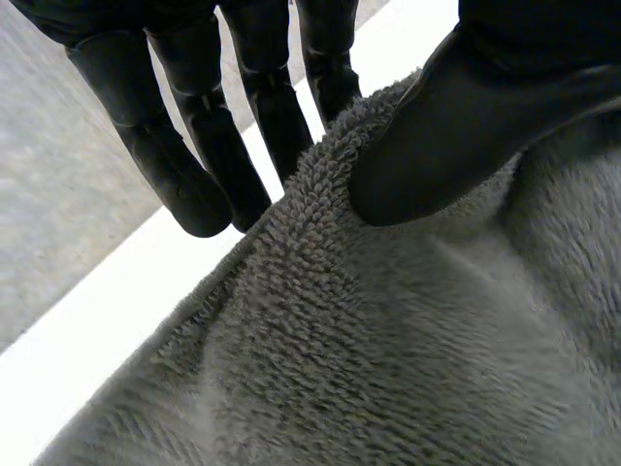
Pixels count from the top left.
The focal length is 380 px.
Input: Which is closer to where the photo was taken from, the surface at (149,306) or the surface at (85,129)?
Output: The surface at (149,306).
Input: Camera distance of the surface at (126,272)?
Output: About 0.428m.
Input: Find the distance between the surface at (50,254) and the camera.
Output: About 0.441m.
Input: What's the distance to the surface at (375,80) from the camera position?
Output: About 0.454m.
Input: How far away does the surface at (36,235) sit from the point where this was shot?
Output: About 0.430m.
Input: Could you tell me how far apart the surface at (375,80) and the surface at (31,61) really are?
Output: About 0.382m.
